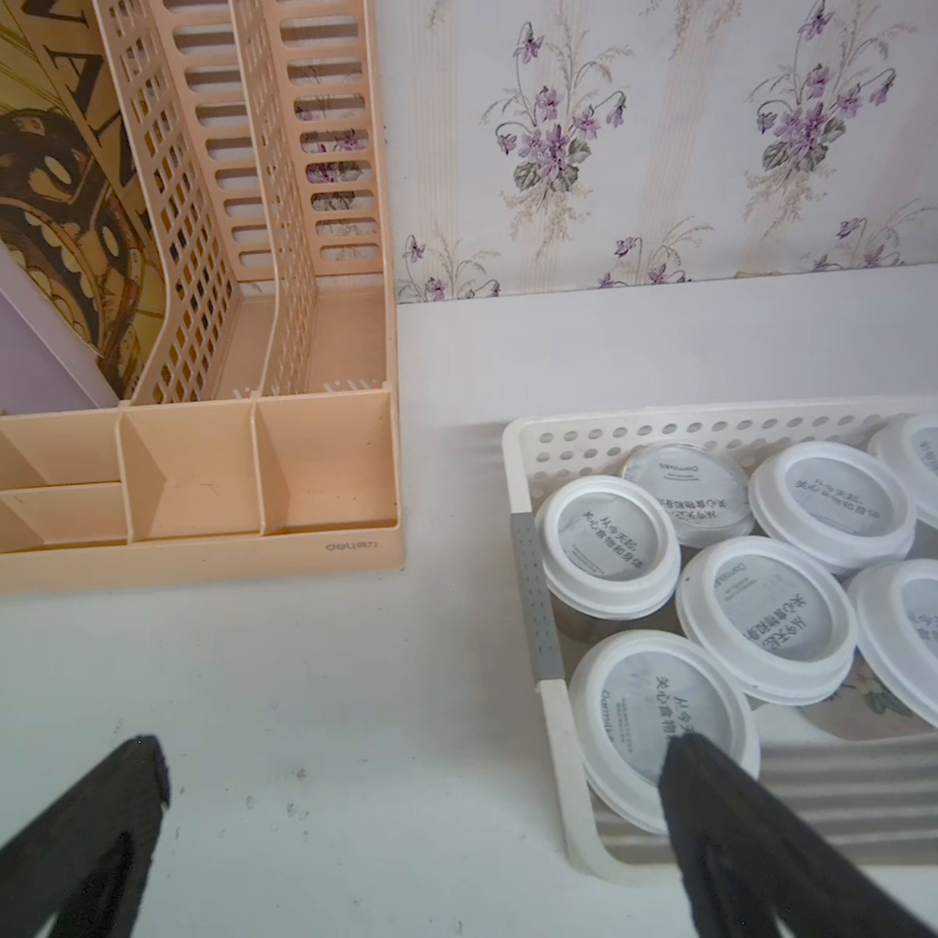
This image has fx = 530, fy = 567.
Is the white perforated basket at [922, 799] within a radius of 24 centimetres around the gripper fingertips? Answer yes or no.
no

